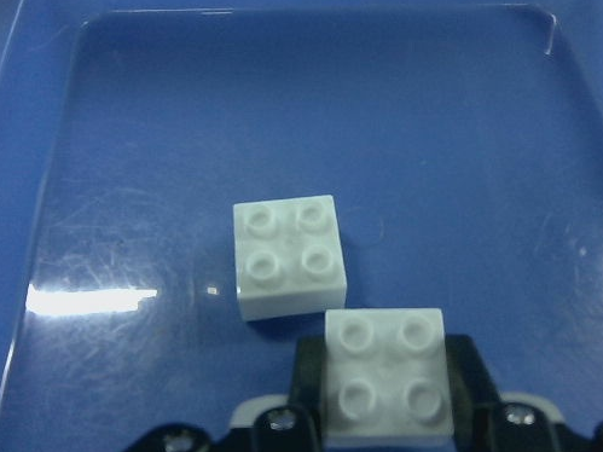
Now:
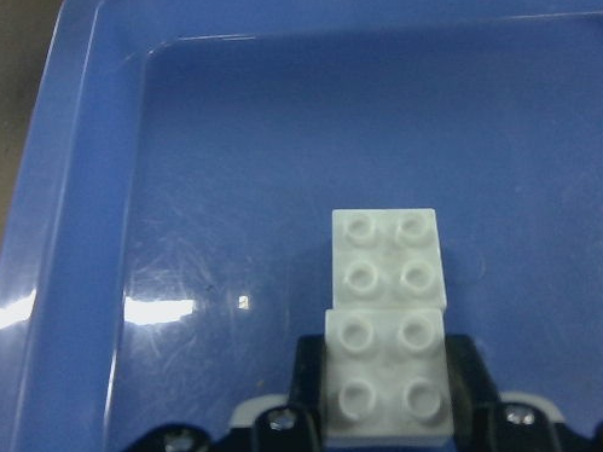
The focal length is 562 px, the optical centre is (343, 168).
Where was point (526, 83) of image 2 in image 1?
[444, 67]
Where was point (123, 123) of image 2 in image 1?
[52, 89]
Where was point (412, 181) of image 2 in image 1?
[326, 153]
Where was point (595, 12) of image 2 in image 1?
[517, 4]
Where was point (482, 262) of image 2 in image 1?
[383, 229]
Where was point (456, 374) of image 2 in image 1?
on the gripper
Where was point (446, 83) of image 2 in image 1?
[369, 64]
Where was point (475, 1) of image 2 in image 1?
out of view
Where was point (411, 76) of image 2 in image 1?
[336, 56]
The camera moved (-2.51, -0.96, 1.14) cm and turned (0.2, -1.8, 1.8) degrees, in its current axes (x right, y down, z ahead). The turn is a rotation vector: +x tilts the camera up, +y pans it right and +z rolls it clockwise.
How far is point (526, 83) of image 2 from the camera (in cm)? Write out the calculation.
Match in image 1: (444, 67)
Lens distortion: small
Without the rotation = (444, 67) rotated by (-0.2, 1.8, -1.8) degrees = (459, 65)
Parallax in x = 459 - 526 = -67 px
Pixels from centre = 459 - 343 = 116 px
Depth = (focal length × move right - pixels from centre × move ahead) / parallax = (562 × (-2.51) - 116 × 1.14) / (-67) = (-1410.62 - 132.24) / (-67) = -1542.86 / (-67) = 23.0 cm
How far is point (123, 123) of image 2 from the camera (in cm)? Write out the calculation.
Match in image 1: (52, 89)
Lens distortion: small
Without the rotation = (52, 89) rotated by (-0.2, 1.8, -1.8) degrees = (72, 101)
Parallax in x = 72 - 123 = -51 px
Pixels from centre = 72 - 343 = -271 px
Depth = (focal length × move right - pixels from centre × move ahead) / parallax = (562 × (-2.51) - (-271) × 1.14) / (-51) = (-1410.62 - (-308.94)) / (-51) = -1101.68 / (-51) = 21.6 cm
